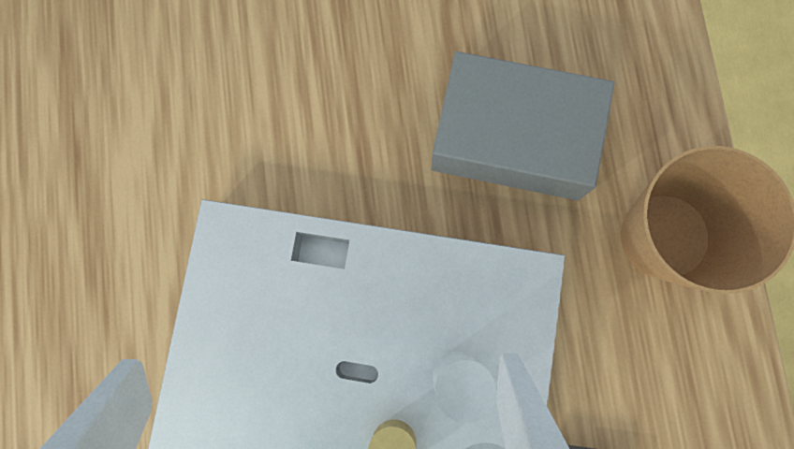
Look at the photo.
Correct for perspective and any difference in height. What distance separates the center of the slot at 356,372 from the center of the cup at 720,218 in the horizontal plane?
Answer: 19.0 centimeters
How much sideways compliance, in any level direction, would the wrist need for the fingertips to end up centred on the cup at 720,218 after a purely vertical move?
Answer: 17.5 centimeters
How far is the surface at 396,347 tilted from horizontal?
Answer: 0°
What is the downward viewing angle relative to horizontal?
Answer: 81°
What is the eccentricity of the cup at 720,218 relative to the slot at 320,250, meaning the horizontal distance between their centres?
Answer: 19.5 centimeters
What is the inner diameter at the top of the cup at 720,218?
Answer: 6.7 centimeters
